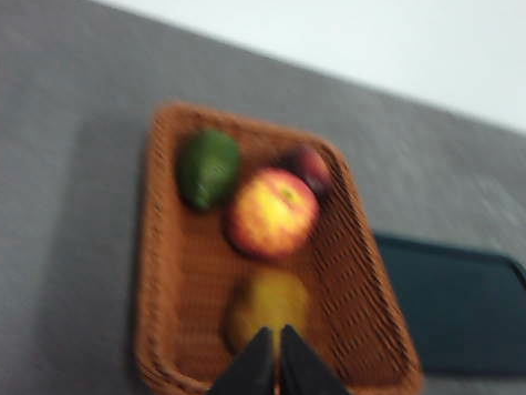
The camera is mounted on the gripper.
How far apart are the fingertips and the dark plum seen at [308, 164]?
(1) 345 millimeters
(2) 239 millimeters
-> 1
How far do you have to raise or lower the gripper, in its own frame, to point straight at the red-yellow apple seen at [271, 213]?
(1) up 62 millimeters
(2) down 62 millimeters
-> 2
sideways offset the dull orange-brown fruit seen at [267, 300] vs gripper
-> left 8 millimeters
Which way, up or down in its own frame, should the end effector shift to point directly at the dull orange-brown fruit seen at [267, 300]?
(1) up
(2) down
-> 2
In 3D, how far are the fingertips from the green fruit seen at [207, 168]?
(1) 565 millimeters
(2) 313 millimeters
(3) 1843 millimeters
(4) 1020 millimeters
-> 2
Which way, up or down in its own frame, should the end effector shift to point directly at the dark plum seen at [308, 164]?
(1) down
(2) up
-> 1
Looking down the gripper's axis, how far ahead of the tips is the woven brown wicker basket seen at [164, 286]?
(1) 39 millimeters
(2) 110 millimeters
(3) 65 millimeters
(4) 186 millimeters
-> 4
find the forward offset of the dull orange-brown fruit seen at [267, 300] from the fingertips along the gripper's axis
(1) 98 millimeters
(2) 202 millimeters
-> 2
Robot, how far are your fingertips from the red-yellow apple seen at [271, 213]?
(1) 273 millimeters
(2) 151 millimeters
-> 1
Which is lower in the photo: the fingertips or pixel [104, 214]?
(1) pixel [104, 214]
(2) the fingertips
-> 2
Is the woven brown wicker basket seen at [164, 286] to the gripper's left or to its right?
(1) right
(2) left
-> 2
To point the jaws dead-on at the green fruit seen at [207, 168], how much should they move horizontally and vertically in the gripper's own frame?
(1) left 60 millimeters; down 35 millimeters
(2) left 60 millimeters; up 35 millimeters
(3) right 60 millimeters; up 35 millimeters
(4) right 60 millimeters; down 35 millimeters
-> 1
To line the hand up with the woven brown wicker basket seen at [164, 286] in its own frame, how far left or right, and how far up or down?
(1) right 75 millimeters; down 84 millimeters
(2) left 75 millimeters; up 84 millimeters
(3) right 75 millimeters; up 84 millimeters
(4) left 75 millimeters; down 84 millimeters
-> 4
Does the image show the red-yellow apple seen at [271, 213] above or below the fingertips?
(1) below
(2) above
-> 2
